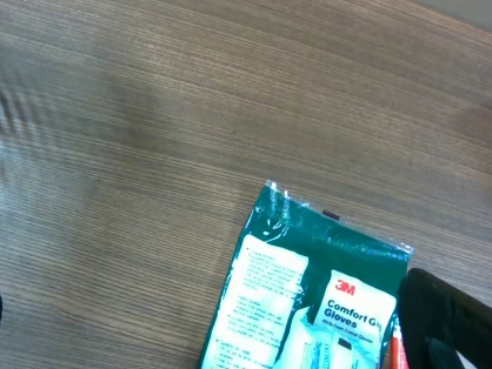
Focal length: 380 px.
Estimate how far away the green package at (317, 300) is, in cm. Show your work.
Actual size ≈ 13.4 cm
Edge pixels: (229, 272), (392, 325)
Apparent size = √((392 − 229)² + (325 − 272)²) = 171 px
Depth = focal length × actual size ÷ apparent size = 380 × 13.4 ÷ 171 = 29.8 cm
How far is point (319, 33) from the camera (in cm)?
37.4
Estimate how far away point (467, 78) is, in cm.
39.1
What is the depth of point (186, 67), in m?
0.339
